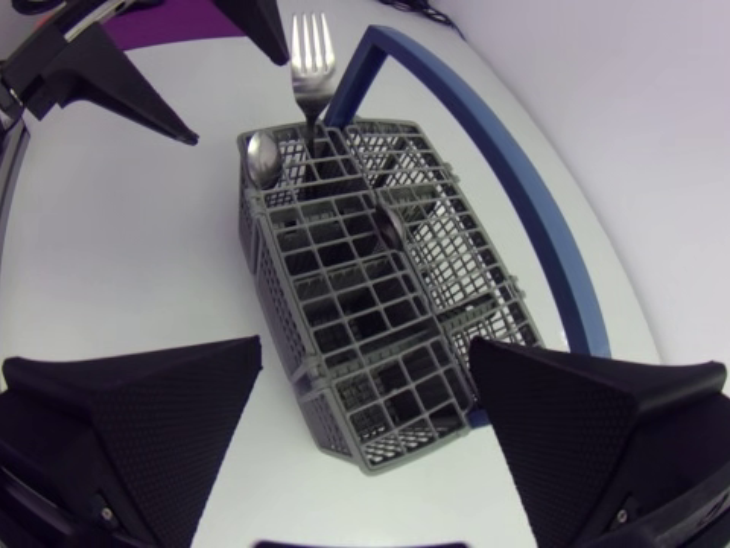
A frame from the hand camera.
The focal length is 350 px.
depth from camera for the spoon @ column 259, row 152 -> 18.1cm
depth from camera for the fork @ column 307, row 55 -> 16.0cm
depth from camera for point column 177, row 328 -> 25.2cm
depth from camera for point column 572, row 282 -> 10.5cm
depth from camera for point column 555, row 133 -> 59.0cm
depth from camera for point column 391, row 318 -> 19.1cm
